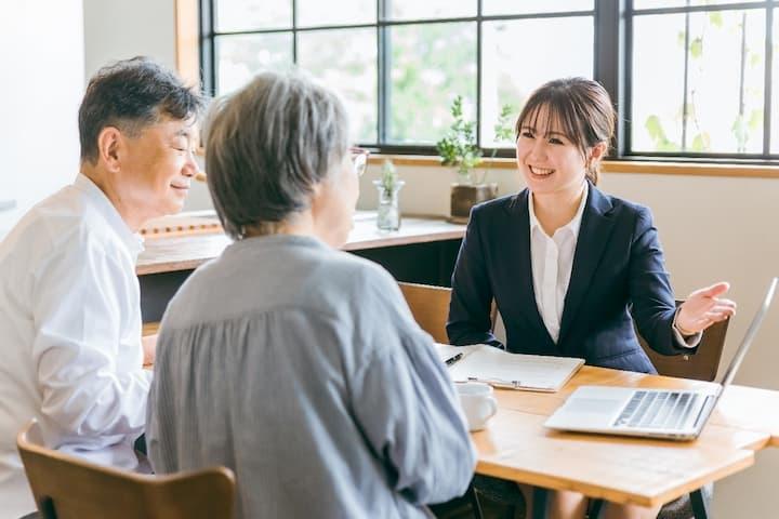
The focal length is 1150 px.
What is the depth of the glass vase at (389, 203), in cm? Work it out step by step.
Edges: (396, 181), (397, 230)
Real size ~ 17.0 cm
Size in the image = sqrt((397 - 396)**2 + (230 - 181)**2) = 49 px
Depth = focal length * real size / size in the image = 1150 * 17.0 / 49 = 399.0 cm
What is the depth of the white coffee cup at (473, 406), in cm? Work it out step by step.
Edges: (476, 381), (476, 431)
Real size ~ 8.1 cm
Size in the image = 431 - 381 = 50 px
Depth = focal length * real size / size in the image = 1150 * 8.1 / 50 = 186.3 cm
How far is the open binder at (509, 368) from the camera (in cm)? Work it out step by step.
Edges: (436, 345), (583, 366)
Real size ~ 29.6 cm
Size in the image = sqrt((583 - 436)**2 + (366 - 345)**2) = 148 px
Depth = focal length * real size / size in the image = 1150 * 29.6 / 148 = 230.0 cm
